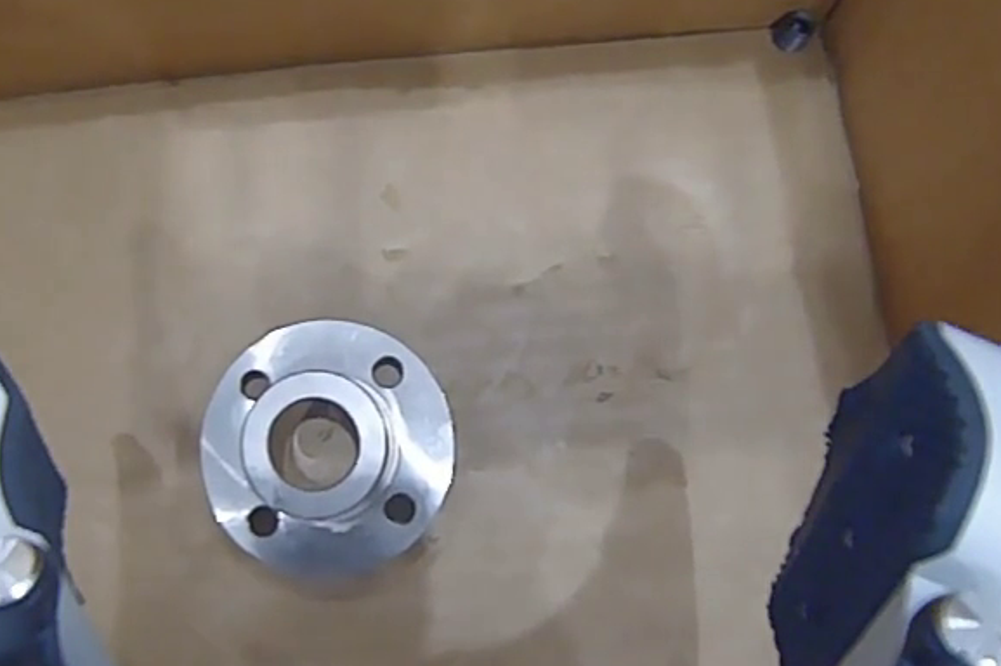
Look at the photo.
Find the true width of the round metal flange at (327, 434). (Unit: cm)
~5.6 cm
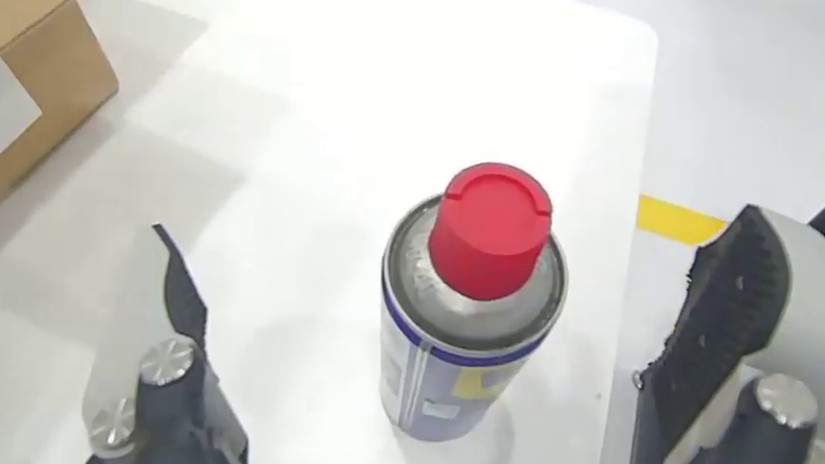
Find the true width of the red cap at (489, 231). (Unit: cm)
~3.2 cm
